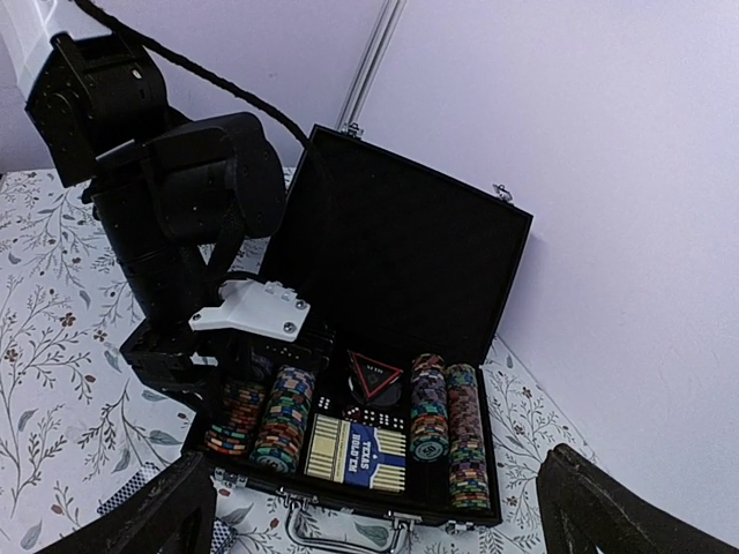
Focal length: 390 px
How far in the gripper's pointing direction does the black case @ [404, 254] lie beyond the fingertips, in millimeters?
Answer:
368 mm.
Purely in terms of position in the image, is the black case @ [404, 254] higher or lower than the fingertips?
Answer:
Higher.
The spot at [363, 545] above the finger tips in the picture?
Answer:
No.
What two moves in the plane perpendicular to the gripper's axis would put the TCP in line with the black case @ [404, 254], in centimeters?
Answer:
Right 3.9 cm, down 9.0 cm.
